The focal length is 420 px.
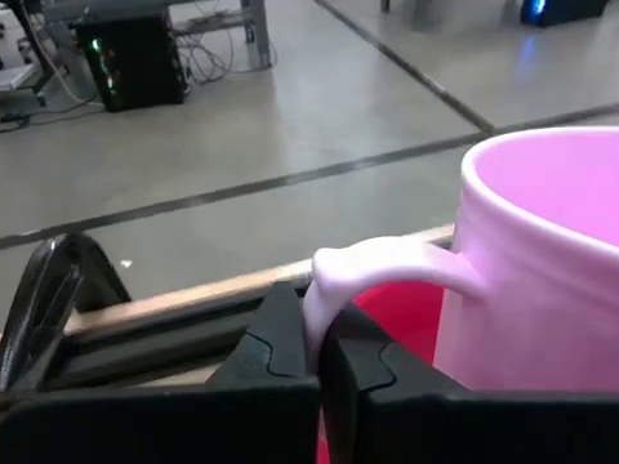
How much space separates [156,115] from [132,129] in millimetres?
183

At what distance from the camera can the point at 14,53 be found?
9.472 feet

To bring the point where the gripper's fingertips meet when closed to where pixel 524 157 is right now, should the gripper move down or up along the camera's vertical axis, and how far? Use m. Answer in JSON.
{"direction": "up", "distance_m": 0.039}

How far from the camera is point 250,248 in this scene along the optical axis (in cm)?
150.6

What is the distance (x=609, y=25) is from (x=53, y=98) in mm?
3663

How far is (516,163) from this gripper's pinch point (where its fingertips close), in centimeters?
6.4

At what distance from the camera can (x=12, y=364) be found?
14.2cm

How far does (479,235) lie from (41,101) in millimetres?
3160

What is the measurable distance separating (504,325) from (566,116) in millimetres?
2328

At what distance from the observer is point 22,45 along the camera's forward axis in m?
2.749

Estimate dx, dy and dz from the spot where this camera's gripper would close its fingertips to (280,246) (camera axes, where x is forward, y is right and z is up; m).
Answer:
(1.391, -0.109, -0.033)

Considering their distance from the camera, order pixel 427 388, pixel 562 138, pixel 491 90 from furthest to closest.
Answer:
pixel 491 90, pixel 562 138, pixel 427 388

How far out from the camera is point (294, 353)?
69mm

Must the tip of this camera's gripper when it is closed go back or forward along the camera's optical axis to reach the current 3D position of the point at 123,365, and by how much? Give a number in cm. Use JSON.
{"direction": "forward", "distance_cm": 4.9}

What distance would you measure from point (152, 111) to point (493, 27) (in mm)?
2361

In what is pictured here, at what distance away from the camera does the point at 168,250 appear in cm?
152.6

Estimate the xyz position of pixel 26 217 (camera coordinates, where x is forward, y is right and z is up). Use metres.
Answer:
(1.767, -1.262, 0.066)

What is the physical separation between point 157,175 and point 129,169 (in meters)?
0.188

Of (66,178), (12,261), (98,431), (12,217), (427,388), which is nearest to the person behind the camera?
(98,431)

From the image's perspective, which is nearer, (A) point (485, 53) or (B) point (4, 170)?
(B) point (4, 170)

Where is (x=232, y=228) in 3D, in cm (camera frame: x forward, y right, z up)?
(159.4, -29.7, 1.2)

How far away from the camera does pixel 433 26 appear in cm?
307.3

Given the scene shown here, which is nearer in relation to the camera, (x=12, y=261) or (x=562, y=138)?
(x=562, y=138)

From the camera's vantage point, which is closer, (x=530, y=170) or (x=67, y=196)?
(x=530, y=170)

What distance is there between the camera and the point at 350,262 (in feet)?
0.261

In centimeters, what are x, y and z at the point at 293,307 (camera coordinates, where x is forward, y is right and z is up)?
(9.1, -0.4, -1.6)

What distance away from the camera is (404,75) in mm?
2503
